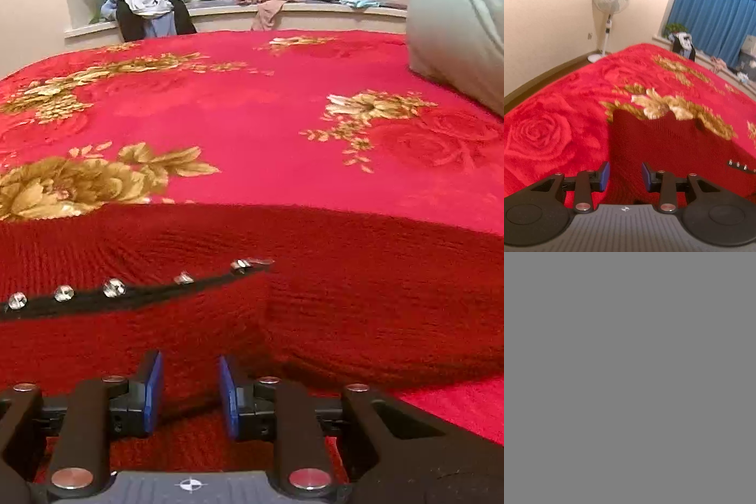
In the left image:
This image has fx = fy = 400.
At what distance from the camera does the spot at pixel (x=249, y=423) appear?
8.8 cm
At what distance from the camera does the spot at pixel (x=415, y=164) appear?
42.1 cm
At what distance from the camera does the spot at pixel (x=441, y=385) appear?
19.6 cm
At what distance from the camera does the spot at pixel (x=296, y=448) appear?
6.6 cm
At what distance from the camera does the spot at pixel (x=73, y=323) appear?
21.0 cm
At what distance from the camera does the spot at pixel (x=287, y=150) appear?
43.9 cm
